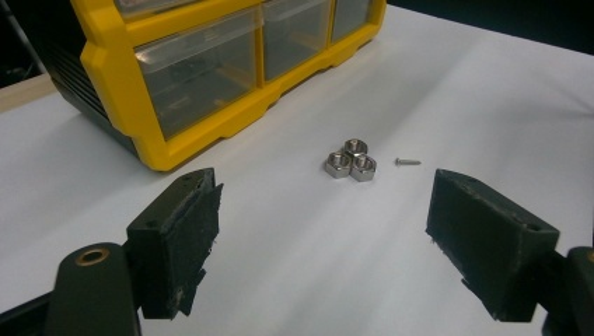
I need the width of the nut seen at column 339, row 161. Use metres. Use a full sentence.
The true width of the nut seen at column 339, row 161 is 0.022m.
From where the camera stands, is the small screw seen at column 401, row 163 or the yellow parts organizer seen at column 192, row 63 closer? Use a full sentence.
Looking at the small screw seen at column 401, row 163 and the yellow parts organizer seen at column 192, row 63, the camera sits closer to the yellow parts organizer.
Could you estimate how far the nut seen at column 339, row 161 is from the camera? Use metres. Use a full sentence.
The camera sees the nut seen at column 339, row 161 at a depth of 0.263m.
